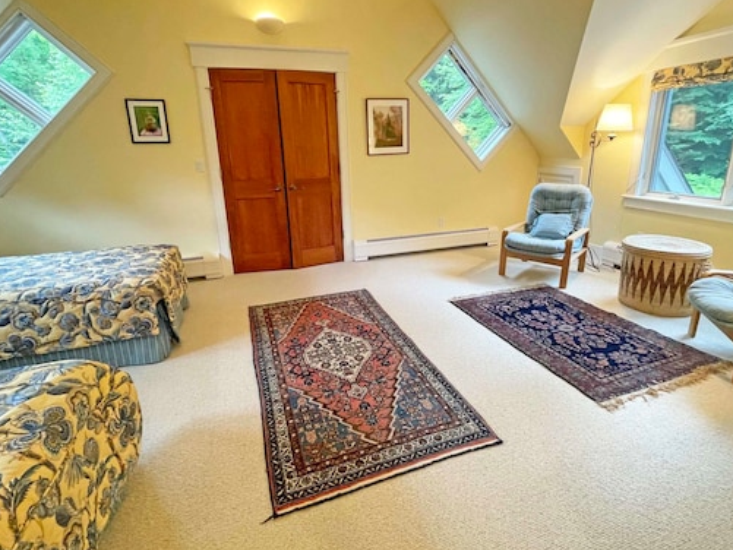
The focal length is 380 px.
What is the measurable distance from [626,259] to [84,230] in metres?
4.79

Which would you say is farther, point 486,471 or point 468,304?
point 468,304

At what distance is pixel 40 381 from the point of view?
1.39 metres

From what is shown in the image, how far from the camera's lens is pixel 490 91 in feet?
14.4

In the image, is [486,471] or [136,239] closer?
[486,471]

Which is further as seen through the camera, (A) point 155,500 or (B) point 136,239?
(B) point 136,239

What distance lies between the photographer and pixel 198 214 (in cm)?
387

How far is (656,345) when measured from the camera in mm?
2514

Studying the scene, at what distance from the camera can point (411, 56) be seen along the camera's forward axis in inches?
159

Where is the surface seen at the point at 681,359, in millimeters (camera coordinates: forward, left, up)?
(2367, -1973, -520)

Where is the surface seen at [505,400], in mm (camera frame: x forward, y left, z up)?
(2095, -757, -669)

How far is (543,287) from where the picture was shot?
356 cm

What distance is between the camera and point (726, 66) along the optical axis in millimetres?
2873

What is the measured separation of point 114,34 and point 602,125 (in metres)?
4.59

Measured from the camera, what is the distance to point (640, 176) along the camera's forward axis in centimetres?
380

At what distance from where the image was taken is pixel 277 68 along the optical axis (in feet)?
11.9

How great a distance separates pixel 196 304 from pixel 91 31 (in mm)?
2466

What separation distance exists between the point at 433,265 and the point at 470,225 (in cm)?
99

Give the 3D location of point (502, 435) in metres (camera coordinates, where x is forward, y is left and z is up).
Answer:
(1.86, -0.65, -0.76)

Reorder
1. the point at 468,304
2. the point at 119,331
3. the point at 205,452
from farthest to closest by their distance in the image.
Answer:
the point at 468,304
the point at 119,331
the point at 205,452

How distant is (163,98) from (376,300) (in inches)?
105

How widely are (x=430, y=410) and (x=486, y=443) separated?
12.9 inches

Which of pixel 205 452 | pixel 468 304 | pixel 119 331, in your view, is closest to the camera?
pixel 205 452
